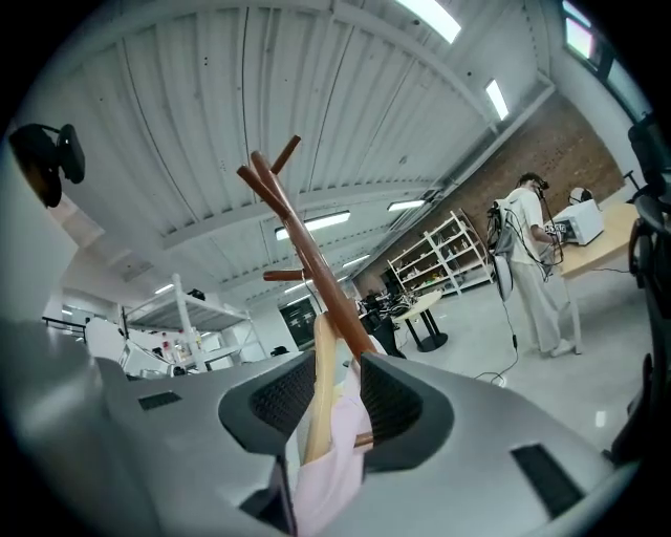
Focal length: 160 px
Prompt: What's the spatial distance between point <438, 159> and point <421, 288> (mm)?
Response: 3832 millimeters

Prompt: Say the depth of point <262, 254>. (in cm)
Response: 298.2 centimeters

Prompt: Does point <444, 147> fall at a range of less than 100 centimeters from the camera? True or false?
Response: False

